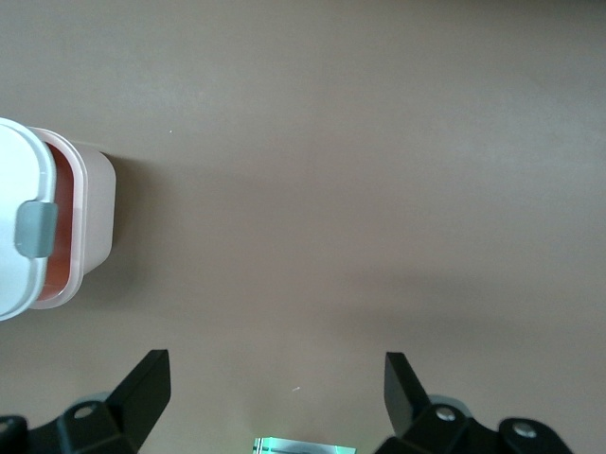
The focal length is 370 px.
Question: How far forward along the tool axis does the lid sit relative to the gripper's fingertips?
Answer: Close to 27.8 centimeters.

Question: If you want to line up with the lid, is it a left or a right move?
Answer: Left, I think.

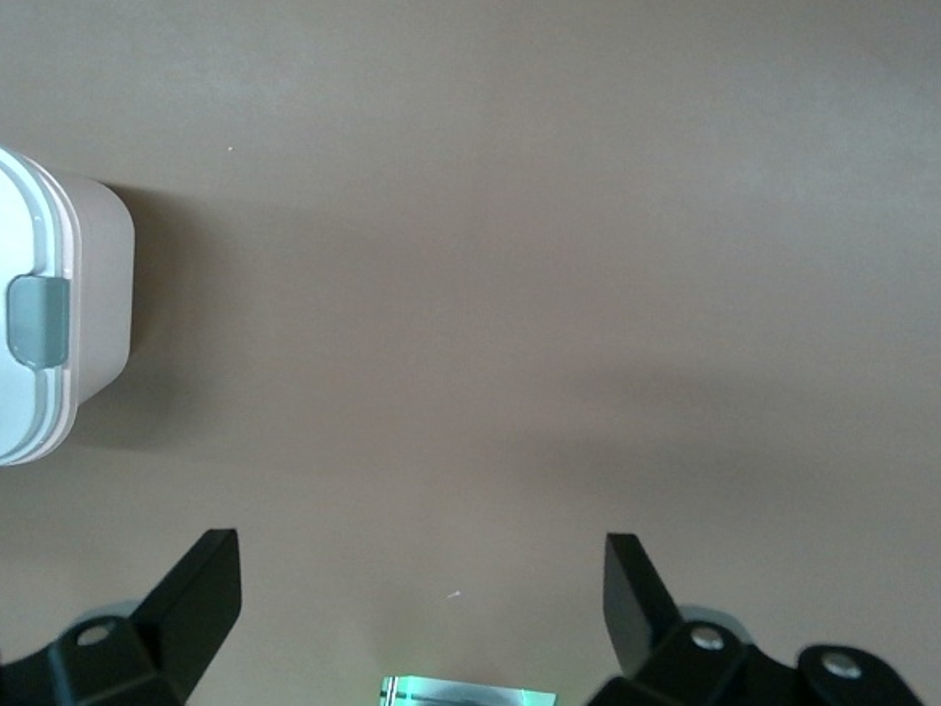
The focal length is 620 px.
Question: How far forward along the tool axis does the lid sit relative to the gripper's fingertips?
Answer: Close to 27.4 centimeters.

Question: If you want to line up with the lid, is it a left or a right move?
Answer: Left, I think.

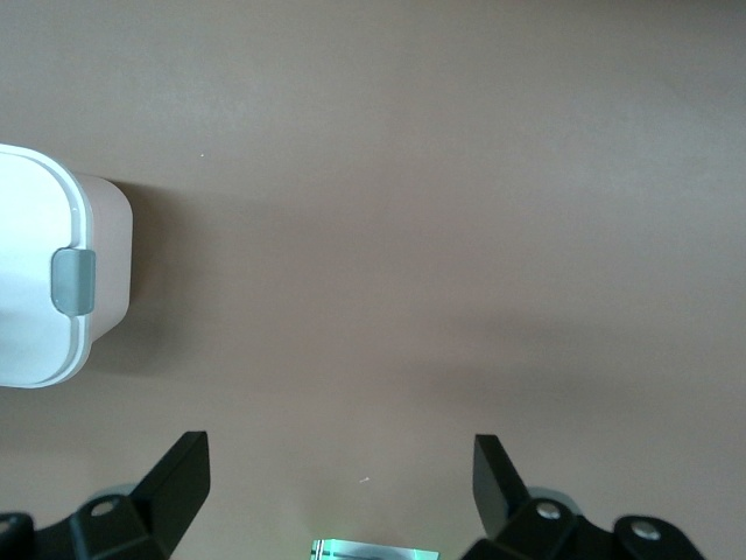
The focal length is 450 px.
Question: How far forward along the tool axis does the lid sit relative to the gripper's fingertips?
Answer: Close to 27.4 centimeters.

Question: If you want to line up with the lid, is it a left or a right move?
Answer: Left, I think.

